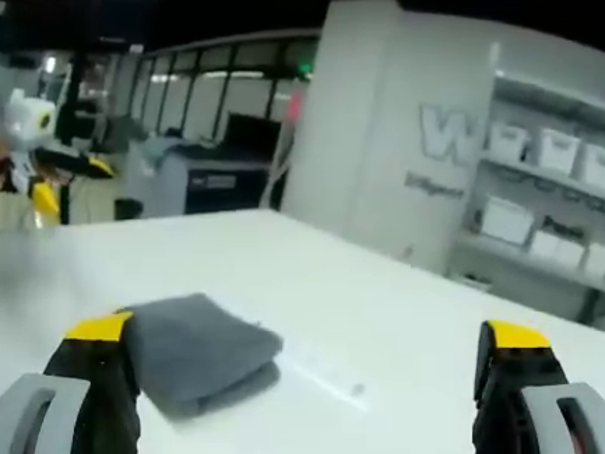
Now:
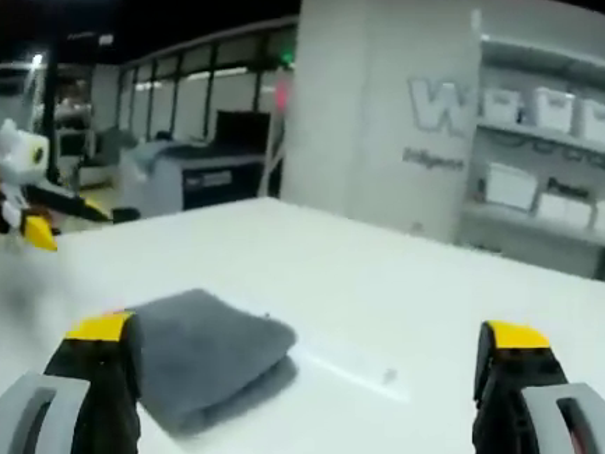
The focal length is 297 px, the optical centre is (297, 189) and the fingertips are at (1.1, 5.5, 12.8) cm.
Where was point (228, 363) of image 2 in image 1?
[221, 361]
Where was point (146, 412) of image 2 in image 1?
[145, 399]
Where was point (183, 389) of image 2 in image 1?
[182, 378]
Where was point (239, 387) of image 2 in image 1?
[230, 383]
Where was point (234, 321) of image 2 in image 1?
[229, 326]
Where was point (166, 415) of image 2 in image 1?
[166, 400]
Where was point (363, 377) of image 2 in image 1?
[337, 388]
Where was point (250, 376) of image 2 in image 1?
[240, 375]
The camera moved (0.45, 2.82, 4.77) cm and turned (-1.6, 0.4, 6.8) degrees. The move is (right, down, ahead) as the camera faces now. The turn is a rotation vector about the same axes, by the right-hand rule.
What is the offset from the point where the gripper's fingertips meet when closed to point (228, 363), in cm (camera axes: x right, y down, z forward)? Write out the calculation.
Match in image 1: (221, 361)
Lens distortion: too large to triangulate
Depth by eye ~ 27.8 cm
Right of the camera ~ -7.6 cm
Down from the camera ~ 19.0 cm
From the fingertips = (right, down, depth) - fingertips = (-7.6, 19.0, 27.8) - (1.1, 5.5, 12.8) = (-8.7, 13.5, 15.0) cm
Between the fingers? no
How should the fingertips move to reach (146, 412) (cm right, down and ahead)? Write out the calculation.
Match in image 1: (145, 399)
Lens distortion: too large to triangulate
Depth by eye ~ 20.6 cm
Right of the camera ~ -15.3 cm
Down from the camera ~ 22.5 cm
From the fingertips = (right, down, depth) - fingertips = (-15.3, 22.5, 20.6) - (1.1, 5.5, 12.8) = (-16.4, 17.0, 7.8) cm
Between the fingers? no
